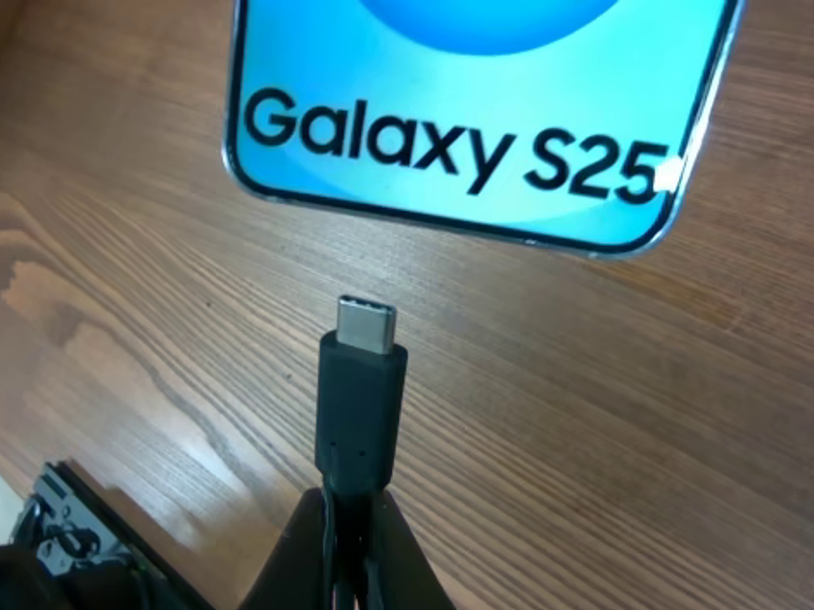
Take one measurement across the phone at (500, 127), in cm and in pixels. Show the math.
Physical size: about 6.8 cm
Edges: (227, 127), (705, 127)
Size in pixels = 705 - 227 = 478 px
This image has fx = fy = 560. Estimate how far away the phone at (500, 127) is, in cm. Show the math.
Distance = focal length * physical size / size in pixels = 560 * 6.8 / 478 = 8.0 cm
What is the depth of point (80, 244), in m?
0.567
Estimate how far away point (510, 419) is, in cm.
36.6
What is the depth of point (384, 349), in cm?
8.4
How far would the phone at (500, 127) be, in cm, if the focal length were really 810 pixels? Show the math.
Distance = focal length * physical size / size in pixels = 810 * 6.8 / 478 = 11.5 cm
